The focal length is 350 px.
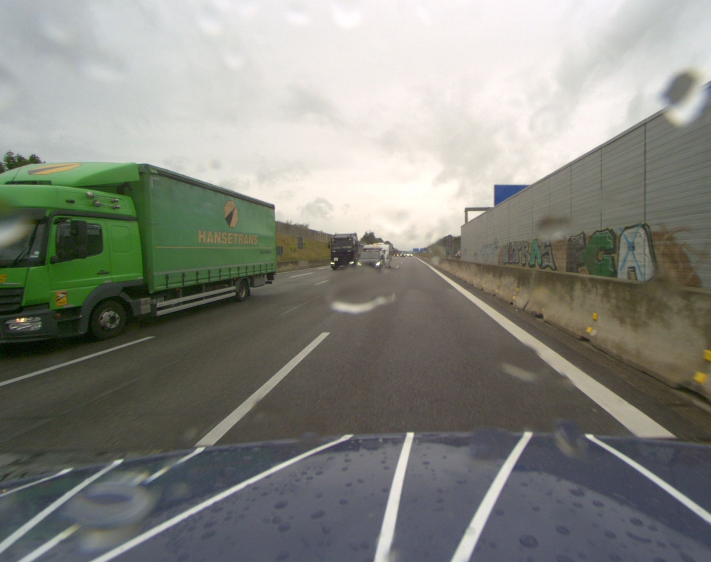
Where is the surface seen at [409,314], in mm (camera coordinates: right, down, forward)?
(1531, 897, 9263)

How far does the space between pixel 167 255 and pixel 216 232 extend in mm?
2298

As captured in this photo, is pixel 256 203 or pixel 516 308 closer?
pixel 516 308

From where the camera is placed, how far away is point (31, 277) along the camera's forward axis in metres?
6.68

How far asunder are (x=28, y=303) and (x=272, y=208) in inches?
372

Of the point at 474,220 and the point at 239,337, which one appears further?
the point at 474,220

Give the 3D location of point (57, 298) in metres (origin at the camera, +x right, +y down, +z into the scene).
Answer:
(-4.90, 0.26, 6.85)

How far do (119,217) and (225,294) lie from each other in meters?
4.22

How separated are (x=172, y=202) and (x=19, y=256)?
288 cm

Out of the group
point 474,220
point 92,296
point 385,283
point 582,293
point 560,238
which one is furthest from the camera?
point 474,220

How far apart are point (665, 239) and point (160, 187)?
38.1 ft

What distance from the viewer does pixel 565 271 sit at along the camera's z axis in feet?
39.0

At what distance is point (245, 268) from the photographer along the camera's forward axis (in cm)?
1301

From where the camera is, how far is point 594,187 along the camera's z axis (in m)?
9.66

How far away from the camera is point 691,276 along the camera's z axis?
6074 mm

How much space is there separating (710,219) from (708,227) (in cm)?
18

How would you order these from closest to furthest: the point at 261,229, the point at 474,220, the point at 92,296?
the point at 92,296 < the point at 261,229 < the point at 474,220

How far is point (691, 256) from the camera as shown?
19.9 ft

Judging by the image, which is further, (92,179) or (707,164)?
(92,179)

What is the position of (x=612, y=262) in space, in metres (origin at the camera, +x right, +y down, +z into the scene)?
(7.40, -0.50, 8.93)

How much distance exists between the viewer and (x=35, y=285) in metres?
6.73

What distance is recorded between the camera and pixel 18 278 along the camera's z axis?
22.0 feet

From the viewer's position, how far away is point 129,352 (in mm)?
7325
